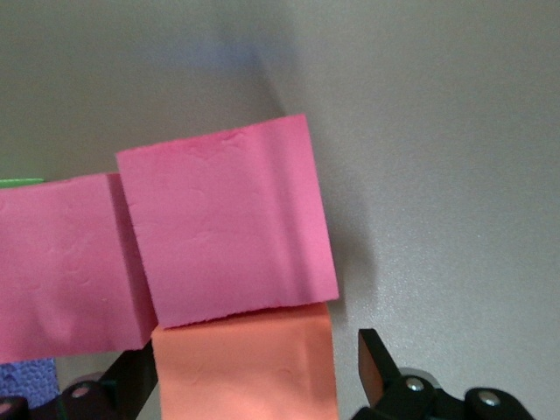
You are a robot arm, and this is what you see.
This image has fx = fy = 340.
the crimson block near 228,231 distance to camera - 11 centimeters
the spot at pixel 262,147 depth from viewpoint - 10 centimeters
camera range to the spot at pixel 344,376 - 17 centimeters
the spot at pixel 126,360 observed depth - 12 centimeters
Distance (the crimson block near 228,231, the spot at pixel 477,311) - 14 centimeters
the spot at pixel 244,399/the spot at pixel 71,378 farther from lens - the spot at pixel 71,378
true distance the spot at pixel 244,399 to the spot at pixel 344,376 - 8 centimeters
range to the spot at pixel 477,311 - 17 centimeters
